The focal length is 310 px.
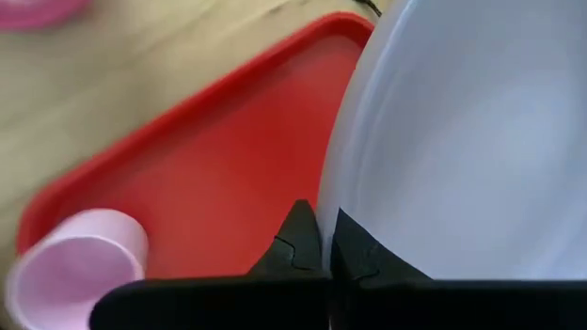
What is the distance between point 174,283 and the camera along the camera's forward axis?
0.120 feet

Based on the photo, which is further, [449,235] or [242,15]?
[242,15]

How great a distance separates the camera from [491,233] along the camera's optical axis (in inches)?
5.85

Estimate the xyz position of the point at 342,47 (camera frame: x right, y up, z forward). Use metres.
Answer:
(0.063, 0.151, 0.389)

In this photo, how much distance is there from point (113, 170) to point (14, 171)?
82 mm

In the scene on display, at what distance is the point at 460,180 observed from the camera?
0.138 meters

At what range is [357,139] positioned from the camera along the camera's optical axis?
0.267 ft

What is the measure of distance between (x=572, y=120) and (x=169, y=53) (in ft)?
1.097

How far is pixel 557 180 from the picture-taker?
0.514 feet

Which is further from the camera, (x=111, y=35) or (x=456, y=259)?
(x=111, y=35)

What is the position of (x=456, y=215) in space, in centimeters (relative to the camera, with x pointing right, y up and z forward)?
(7.6, -2.4, 13.9)

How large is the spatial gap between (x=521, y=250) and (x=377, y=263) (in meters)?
0.143

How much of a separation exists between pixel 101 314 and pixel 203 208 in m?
0.334

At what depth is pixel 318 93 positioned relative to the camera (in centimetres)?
38.7

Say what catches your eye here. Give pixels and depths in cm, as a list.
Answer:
- tray (202, 173): 35.1 cm
- plate (465, 135): 13.5 cm

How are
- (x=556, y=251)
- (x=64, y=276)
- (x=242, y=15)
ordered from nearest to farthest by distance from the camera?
(x=556, y=251)
(x=64, y=276)
(x=242, y=15)

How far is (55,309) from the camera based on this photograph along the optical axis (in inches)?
10.12

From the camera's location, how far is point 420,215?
13.0 cm
